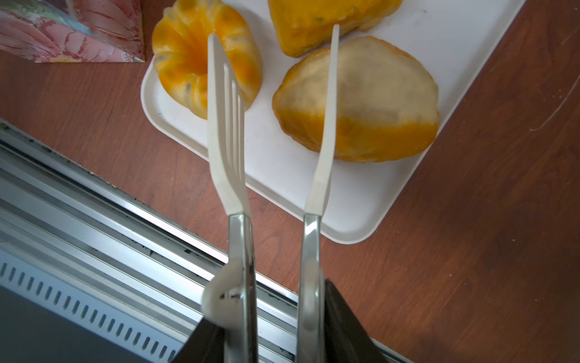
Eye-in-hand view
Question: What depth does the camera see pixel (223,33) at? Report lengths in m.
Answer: 0.158 metres

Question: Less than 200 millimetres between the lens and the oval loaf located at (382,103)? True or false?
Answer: True

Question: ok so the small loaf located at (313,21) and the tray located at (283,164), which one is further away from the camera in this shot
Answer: The tray

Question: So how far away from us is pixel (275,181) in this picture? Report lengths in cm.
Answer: 21.4 centimetres

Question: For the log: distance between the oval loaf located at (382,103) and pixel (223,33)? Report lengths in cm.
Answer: 13.1 centimetres

